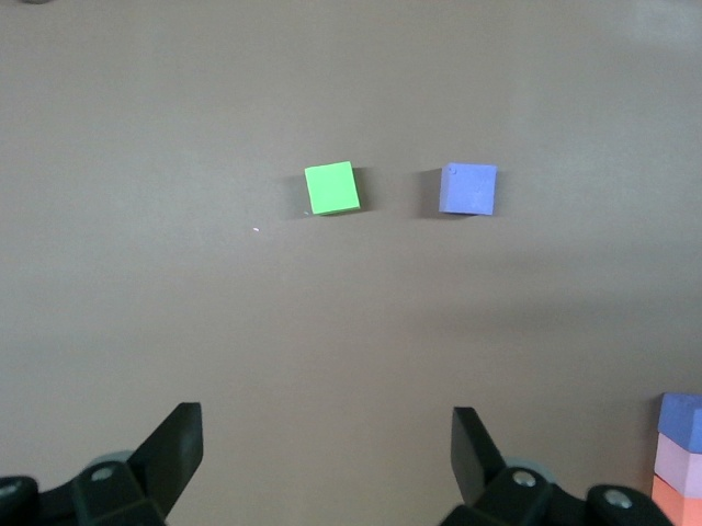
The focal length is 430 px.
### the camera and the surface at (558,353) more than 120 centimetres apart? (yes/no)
no

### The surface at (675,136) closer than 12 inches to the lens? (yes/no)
no

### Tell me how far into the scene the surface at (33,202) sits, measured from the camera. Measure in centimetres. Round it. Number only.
61

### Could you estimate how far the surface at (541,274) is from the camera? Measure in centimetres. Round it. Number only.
60

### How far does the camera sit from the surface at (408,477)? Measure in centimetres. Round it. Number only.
64

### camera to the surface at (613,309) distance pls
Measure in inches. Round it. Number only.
24

